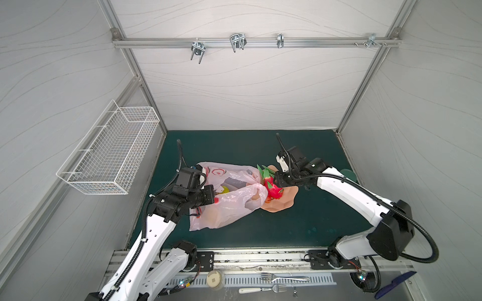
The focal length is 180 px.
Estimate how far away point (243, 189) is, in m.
0.714
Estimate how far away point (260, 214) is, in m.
0.884
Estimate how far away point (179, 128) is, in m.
1.255
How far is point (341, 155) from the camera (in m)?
1.127
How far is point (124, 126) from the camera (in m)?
0.804
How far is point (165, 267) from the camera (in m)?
0.550
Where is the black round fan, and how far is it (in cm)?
(365, 280), 73.4 cm
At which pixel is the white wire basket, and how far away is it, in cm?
(119, 140), 75.9 cm
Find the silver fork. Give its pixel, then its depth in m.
(273, 277), 0.699 m
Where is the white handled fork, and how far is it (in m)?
(277, 288), 0.699 m
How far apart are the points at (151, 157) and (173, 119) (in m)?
0.276
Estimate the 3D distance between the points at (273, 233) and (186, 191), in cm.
49.7
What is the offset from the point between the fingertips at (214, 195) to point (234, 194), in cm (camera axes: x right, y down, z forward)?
8.3, -0.9, -2.9
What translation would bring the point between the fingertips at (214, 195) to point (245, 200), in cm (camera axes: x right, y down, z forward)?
12.4, 1.0, -4.1
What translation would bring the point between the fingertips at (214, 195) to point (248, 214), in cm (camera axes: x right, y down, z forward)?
13.9, 8.5, 2.0
